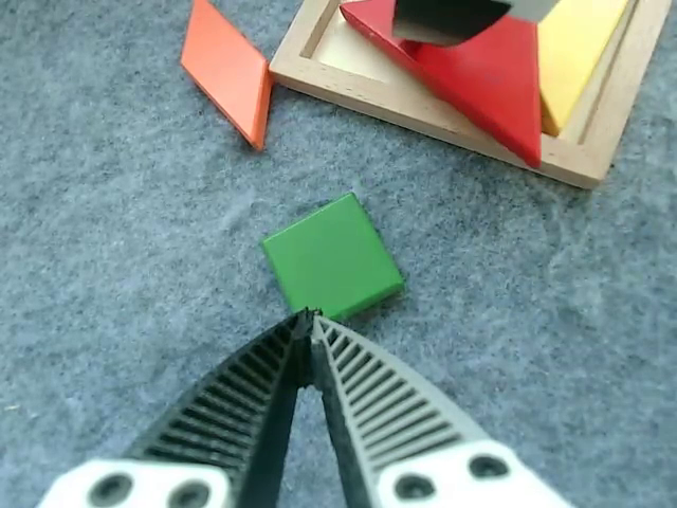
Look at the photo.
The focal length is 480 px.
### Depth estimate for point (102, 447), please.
15.7 centimetres

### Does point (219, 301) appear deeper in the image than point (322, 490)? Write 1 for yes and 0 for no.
1

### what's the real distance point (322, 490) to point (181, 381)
5.7 centimetres

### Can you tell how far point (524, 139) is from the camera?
14.7 centimetres

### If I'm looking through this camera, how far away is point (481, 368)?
14.3 centimetres

